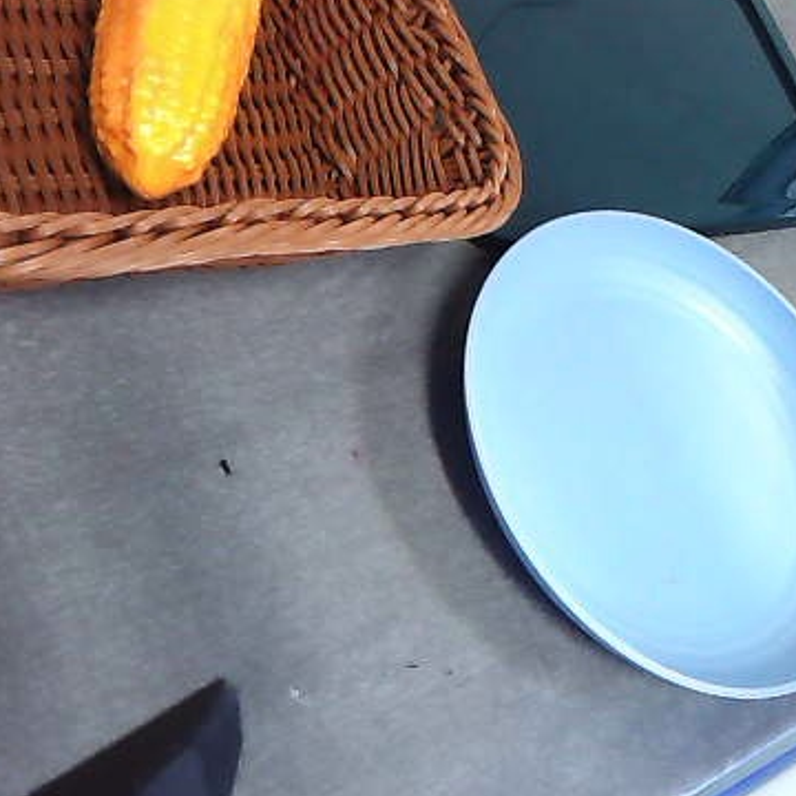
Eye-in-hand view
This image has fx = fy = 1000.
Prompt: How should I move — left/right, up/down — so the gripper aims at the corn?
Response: 10 cm left and 8 cm up

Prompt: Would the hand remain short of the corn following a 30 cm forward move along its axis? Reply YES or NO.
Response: NO

